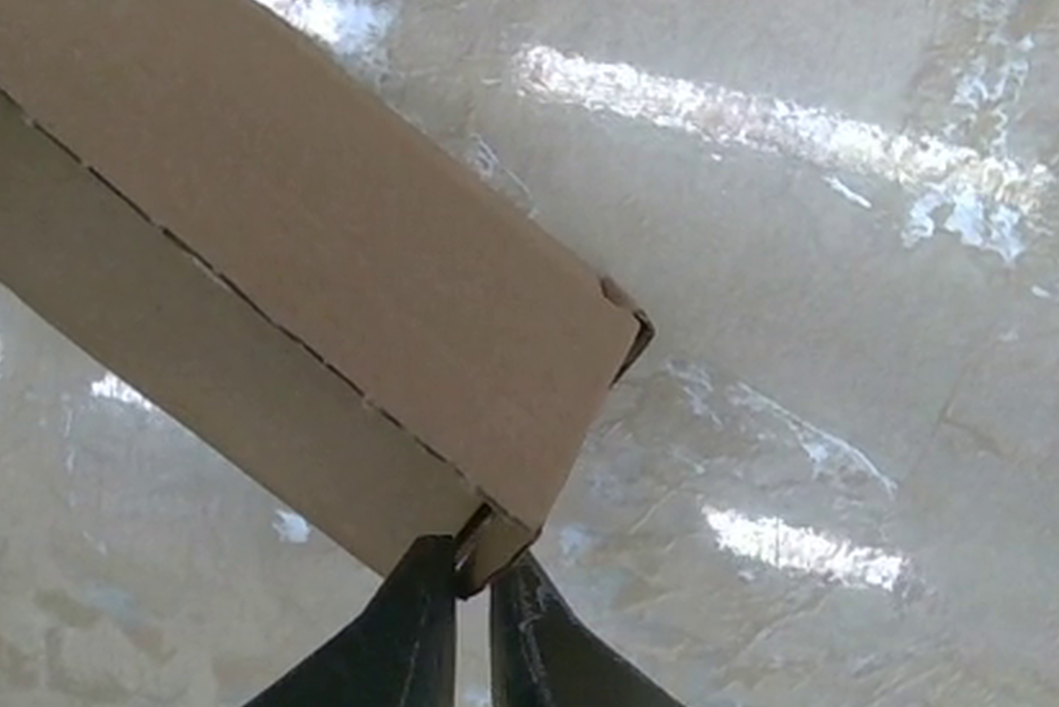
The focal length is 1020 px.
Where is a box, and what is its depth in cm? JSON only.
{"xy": [142, 150], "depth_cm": 11.4}
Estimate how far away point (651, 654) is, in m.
0.279
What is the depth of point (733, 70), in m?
0.244
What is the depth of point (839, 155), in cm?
24.6
